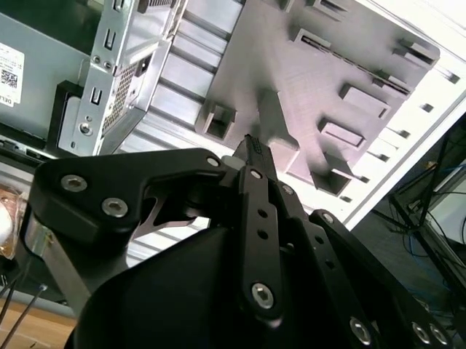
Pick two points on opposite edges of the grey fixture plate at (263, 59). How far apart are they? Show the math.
Real span ≈ 21.6 cm
Opposite edges: (227, 45), (390, 118)
Apparent span = √((390 - 227)² + (118 - 45)²) = 179 px
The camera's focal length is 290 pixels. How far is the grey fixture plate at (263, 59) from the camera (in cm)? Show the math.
Distance = focal length × real span / apparent span = 290 × 21.6 / 179 = 35.0 cm
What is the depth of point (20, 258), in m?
0.086
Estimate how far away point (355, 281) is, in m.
0.099
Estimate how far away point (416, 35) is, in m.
0.303
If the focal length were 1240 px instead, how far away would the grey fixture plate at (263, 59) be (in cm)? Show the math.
Distance = focal length × real span / apparent span = 1240 × 21.6 / 179 = 149.6 cm
